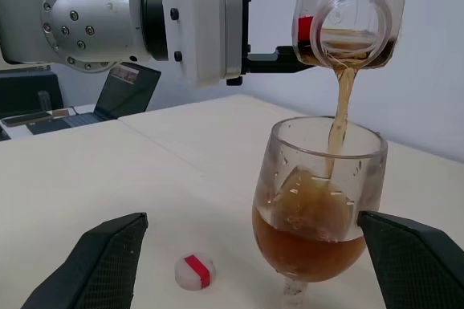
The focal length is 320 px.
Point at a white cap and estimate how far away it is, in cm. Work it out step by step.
Pixel: (194, 270)
Opposite edges: (175, 272), (215, 272)
Span in pixels = 215 − 175 = 40 px
True span ≈ 3.9 cm
Distance from the camera = focal length × true span ÷ span in pixels = 320 × 3.9 ÷ 40 = 31.2 cm
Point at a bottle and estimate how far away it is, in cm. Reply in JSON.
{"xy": [323, 43], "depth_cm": 16.7}
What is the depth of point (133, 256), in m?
0.09
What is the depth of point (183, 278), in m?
0.30
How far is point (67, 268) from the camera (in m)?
0.07
